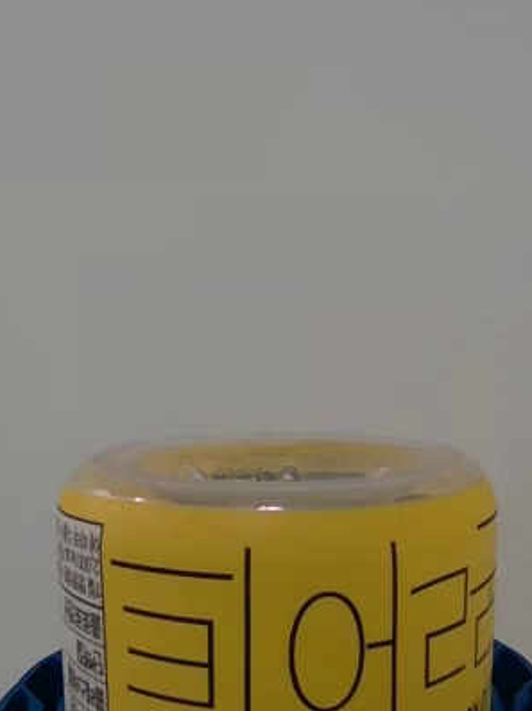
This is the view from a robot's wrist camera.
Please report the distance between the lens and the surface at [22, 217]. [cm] 24
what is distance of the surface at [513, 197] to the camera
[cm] 17
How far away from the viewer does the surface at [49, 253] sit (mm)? 234
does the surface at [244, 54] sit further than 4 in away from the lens Yes.
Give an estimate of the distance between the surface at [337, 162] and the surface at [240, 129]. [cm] 3
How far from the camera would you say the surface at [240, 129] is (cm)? 20
